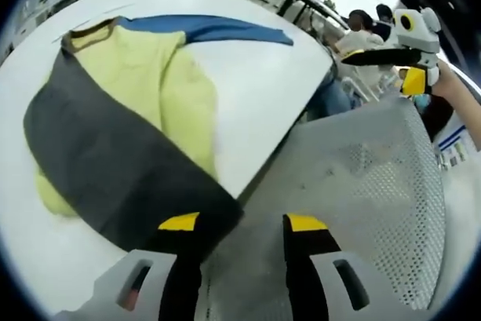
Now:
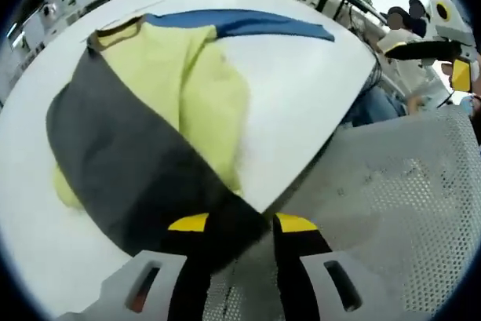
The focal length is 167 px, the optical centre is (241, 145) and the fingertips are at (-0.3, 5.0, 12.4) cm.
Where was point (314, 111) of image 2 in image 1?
[274, 109]
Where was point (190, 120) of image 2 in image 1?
[168, 120]
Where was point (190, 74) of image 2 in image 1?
[165, 78]
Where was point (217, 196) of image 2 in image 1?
[204, 195]
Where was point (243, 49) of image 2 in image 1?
[210, 54]
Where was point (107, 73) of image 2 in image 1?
[83, 75]
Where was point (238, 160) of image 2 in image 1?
[211, 156]
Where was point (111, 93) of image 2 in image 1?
[90, 95]
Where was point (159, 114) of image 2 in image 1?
[141, 116]
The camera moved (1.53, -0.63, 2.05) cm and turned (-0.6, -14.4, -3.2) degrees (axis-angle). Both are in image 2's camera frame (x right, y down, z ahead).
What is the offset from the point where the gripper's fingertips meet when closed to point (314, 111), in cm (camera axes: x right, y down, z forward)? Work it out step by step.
Match in image 1: (274, 109)
Lens distortion: small
With the camera's turn undone = (274, 109) rotated by (0.6, 14.4, 3.2) degrees = (323, 107)
Disparity in x = 323 - 314 = 9 px, too small to triangulate
Estimated depth ≈ 18.6 cm
Right of the camera ≈ 8.8 cm
Down from the camera ≈ -4.0 cm
Offset = (right, down, depth) - fingertips = (8.8, -4.0, 18.6) - (-0.3, 5.0, 12.4) = (9.1, -9.0, 6.2) cm
Would the fingertips close on that exact spot? no
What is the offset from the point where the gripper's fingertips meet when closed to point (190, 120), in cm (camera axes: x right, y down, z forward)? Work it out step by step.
Match in image 1: (168, 120)
Lens distortion: too large to triangulate
Estimated depth ≈ 13.5 cm
Right of the camera ≈ -4.4 cm
Down from the camera ≈ -2.1 cm
Offset = (right, down, depth) - fingertips = (-4.4, -2.1, 13.5) - (-0.3, 5.0, 12.4) = (-4.1, -7.1, 1.1) cm
Would the fingertips close on that exact spot? no
